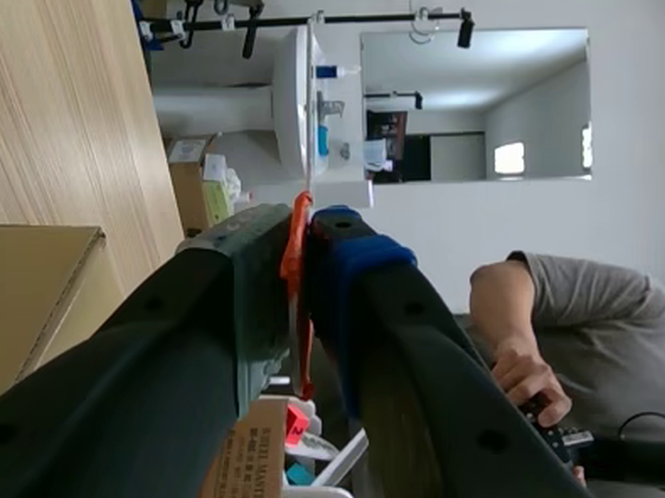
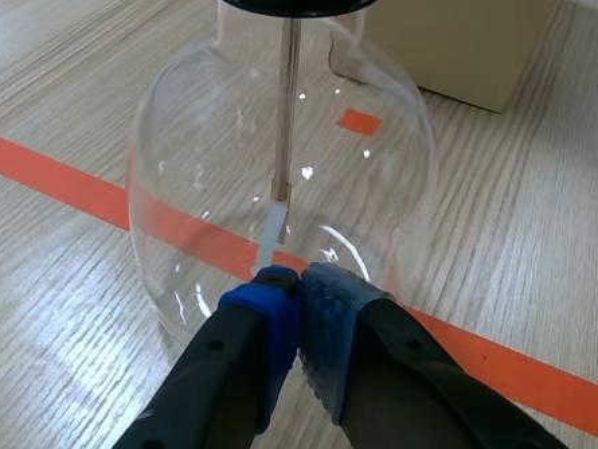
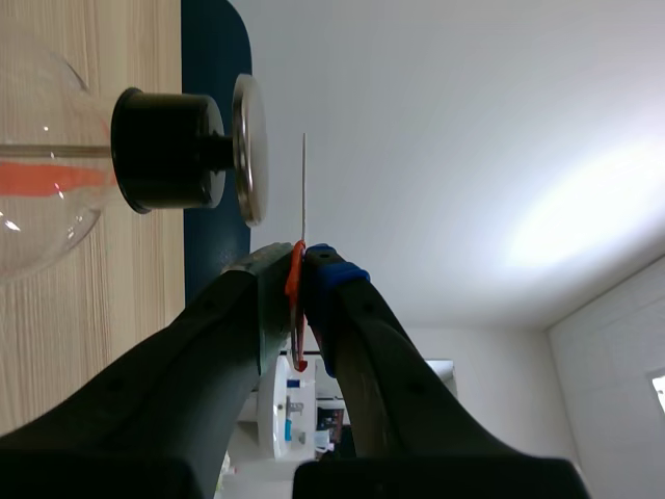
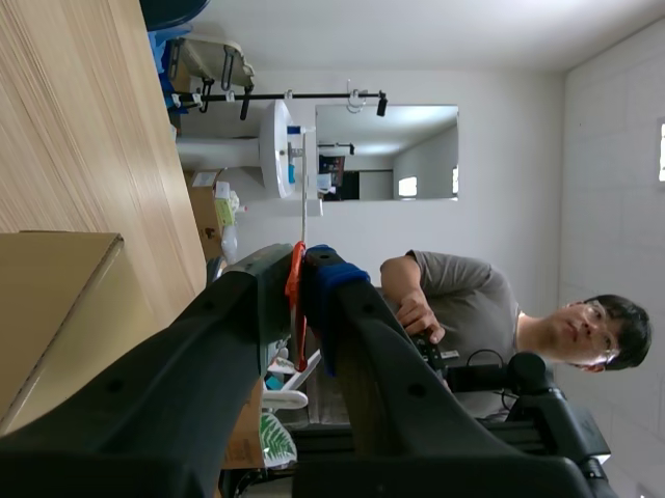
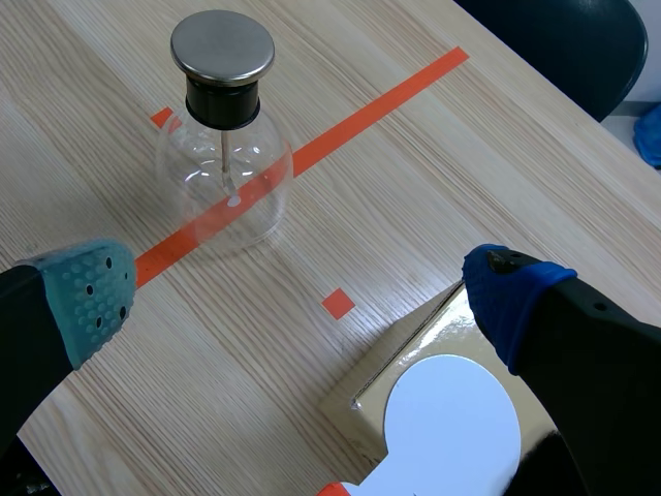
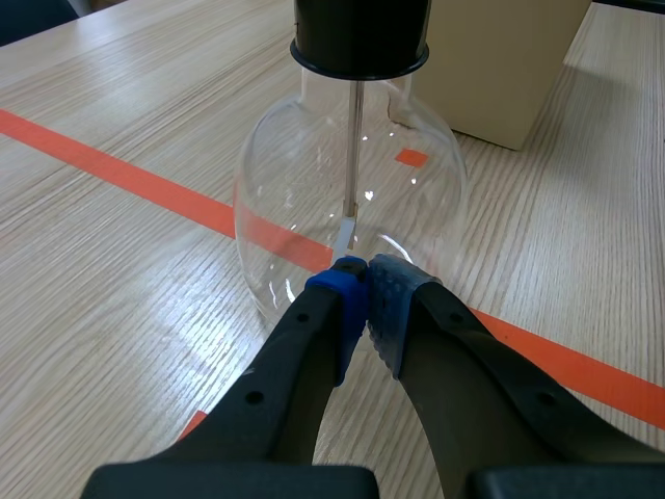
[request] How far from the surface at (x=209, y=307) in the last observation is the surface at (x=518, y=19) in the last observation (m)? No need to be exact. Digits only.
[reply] 0.2
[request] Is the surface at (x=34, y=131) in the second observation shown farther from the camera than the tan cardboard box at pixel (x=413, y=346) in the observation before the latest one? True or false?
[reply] True
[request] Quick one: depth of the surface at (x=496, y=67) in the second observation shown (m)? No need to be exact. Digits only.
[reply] 0.3
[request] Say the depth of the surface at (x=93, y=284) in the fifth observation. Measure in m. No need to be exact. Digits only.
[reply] 0.1
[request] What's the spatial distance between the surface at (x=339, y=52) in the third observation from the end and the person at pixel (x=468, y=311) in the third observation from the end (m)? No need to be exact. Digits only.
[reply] 1.7
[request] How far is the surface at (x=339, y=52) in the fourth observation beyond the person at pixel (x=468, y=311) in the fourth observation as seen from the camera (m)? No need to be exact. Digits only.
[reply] 1.1
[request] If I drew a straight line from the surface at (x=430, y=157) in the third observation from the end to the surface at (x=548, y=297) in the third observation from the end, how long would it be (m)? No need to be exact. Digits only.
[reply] 1.2
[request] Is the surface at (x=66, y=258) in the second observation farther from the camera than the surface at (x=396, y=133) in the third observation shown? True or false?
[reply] False
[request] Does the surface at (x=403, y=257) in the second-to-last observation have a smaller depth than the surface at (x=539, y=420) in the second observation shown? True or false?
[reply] False
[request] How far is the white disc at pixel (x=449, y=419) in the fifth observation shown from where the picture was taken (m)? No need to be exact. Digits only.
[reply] 0.2
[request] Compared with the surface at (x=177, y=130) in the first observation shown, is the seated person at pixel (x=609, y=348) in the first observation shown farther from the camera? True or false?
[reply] False
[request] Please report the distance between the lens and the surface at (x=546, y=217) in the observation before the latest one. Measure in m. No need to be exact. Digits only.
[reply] 0.4
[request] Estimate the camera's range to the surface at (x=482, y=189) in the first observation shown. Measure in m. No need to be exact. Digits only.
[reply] 2.5
